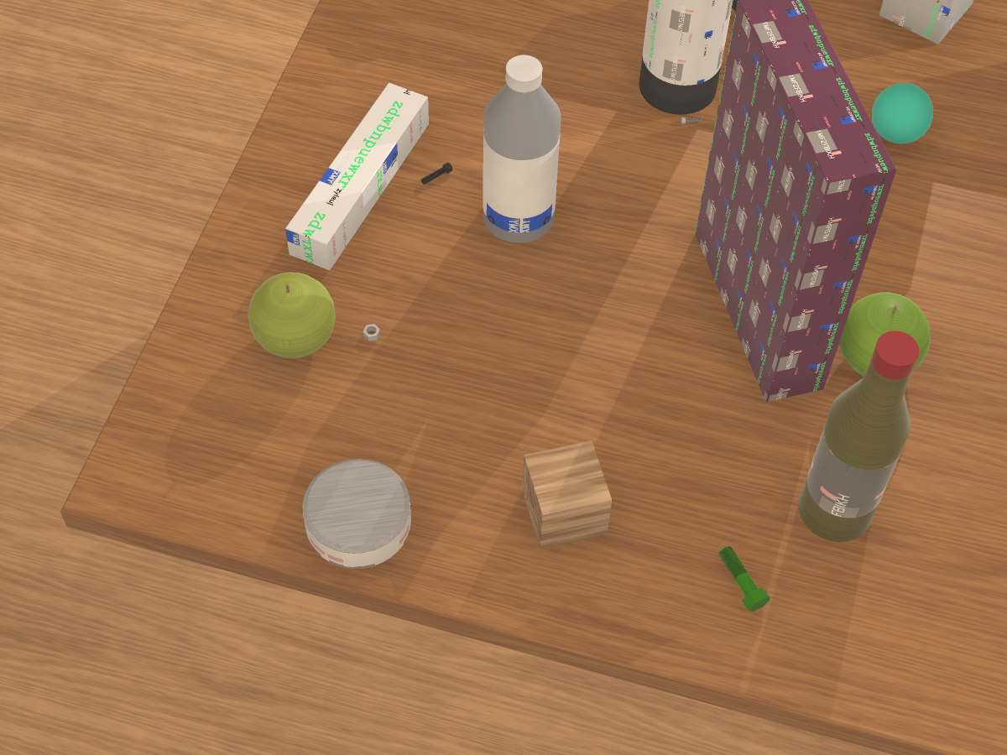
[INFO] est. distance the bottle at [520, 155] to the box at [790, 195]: 0.26 metres.
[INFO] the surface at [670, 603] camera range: 1.27 metres.
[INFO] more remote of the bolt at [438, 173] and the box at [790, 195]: The bolt.
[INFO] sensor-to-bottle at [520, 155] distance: 1.36 metres.
